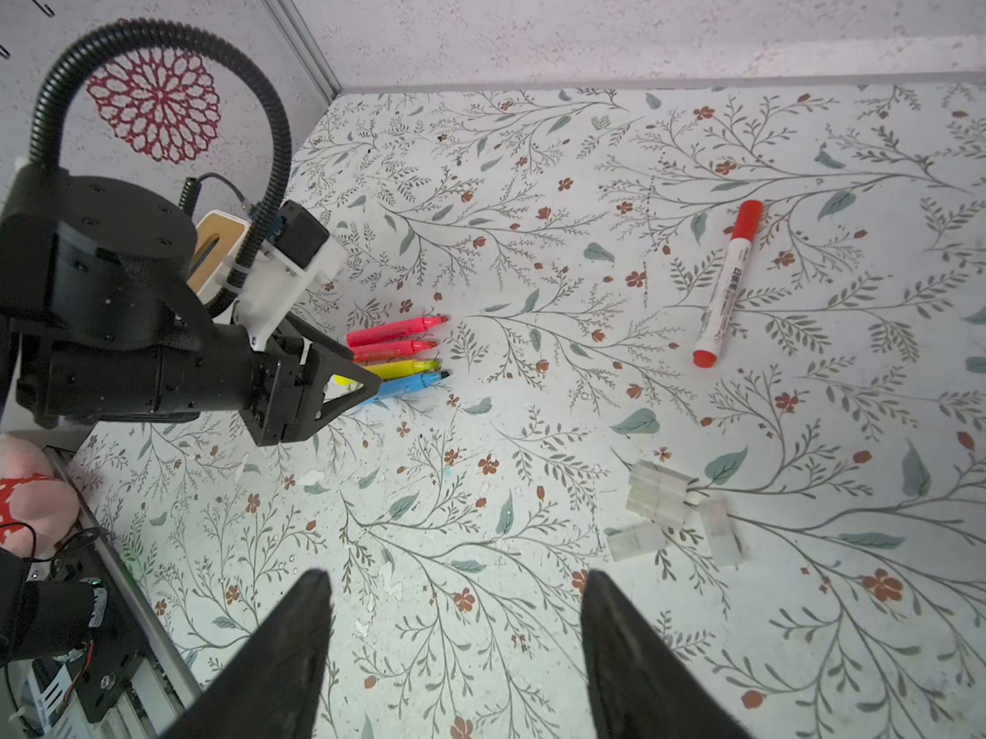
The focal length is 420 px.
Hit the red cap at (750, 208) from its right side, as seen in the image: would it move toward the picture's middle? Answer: Yes
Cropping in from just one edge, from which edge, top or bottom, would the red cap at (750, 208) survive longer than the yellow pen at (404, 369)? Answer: Bottom
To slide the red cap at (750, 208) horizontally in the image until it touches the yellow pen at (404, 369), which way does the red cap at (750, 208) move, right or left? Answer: Left
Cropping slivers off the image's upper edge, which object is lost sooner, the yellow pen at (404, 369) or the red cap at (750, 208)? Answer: The red cap
